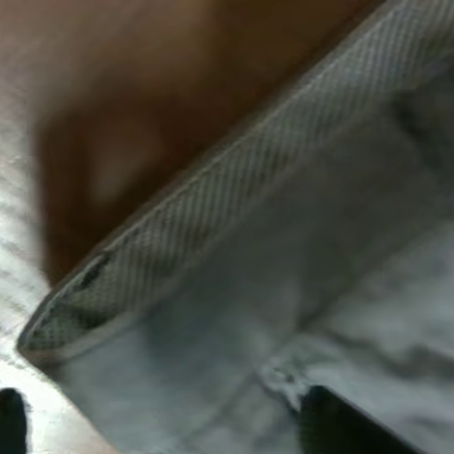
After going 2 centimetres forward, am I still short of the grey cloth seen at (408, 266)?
yes
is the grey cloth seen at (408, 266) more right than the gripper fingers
yes
